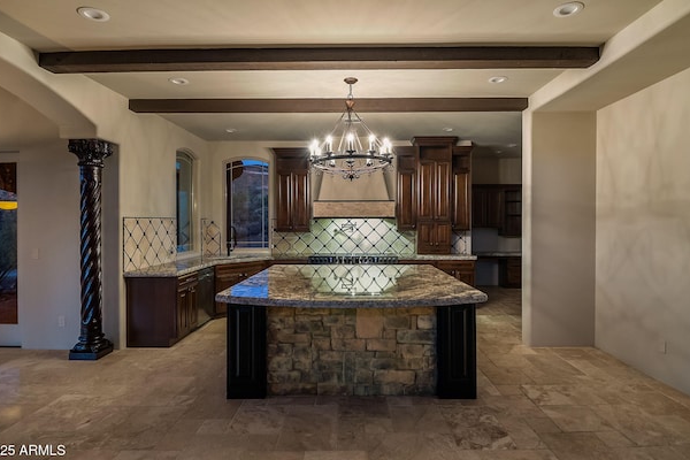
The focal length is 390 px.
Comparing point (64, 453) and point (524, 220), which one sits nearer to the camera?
point (64, 453)

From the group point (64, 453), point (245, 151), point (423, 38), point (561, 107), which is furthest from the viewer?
point (245, 151)

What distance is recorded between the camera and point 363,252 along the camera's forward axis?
6444 millimetres

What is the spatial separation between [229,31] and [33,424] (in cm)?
305

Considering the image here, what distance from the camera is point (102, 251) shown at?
4.15 metres

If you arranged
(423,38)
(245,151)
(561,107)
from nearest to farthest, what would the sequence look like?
(423,38) → (561,107) → (245,151)

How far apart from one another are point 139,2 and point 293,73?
136cm

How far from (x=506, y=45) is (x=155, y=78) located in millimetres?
3104

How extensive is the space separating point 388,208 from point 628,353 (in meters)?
3.49

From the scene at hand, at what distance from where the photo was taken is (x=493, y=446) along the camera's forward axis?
2.39 metres

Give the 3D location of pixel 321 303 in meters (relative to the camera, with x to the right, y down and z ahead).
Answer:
(-0.16, 0.48, 2.59)

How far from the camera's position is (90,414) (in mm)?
2851

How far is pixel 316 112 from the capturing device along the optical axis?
14.2 ft

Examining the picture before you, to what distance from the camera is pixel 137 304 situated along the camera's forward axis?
4299mm

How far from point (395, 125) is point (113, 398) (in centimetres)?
432

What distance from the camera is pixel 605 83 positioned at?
10.9ft

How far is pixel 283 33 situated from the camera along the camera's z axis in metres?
2.82

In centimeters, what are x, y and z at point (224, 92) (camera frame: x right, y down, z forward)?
(-125, -144, 408)

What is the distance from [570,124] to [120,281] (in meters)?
5.14

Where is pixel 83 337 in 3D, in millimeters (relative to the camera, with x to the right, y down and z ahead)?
(-2653, 1090, 4006)

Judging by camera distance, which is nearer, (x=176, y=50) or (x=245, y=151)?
(x=176, y=50)

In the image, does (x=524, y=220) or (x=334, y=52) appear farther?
(x=524, y=220)

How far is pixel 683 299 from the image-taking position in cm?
311
